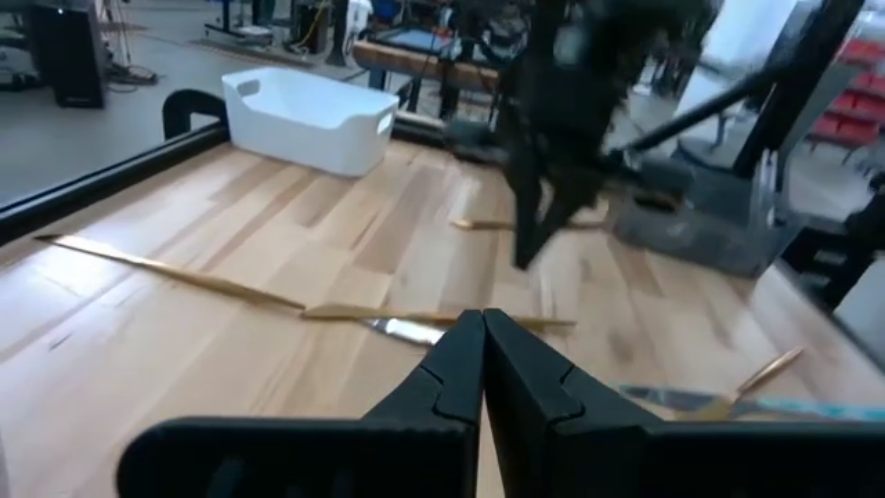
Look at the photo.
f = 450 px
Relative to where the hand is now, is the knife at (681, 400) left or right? I'd say right.
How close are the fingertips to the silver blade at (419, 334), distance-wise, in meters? 0.228 m away.
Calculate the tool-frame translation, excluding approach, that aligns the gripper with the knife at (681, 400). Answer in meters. You'd move 0.161 m right and 0.156 m down.
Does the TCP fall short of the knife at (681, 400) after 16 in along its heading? no
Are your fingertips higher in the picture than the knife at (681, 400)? Yes.
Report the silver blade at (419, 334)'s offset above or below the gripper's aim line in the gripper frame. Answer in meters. Go 0.114 m down.
